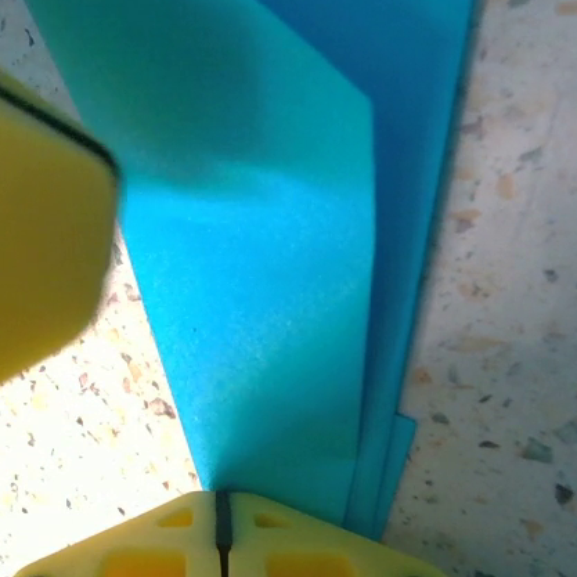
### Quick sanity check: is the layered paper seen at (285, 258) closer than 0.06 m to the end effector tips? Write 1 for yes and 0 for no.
1

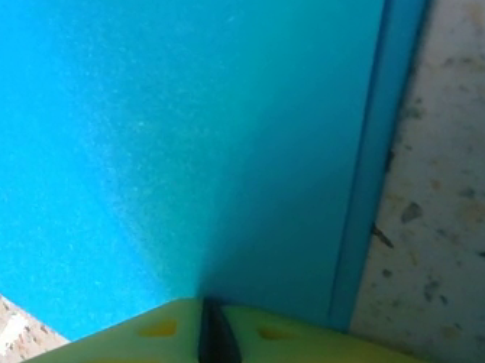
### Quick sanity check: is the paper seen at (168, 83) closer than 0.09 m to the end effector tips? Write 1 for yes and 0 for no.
1

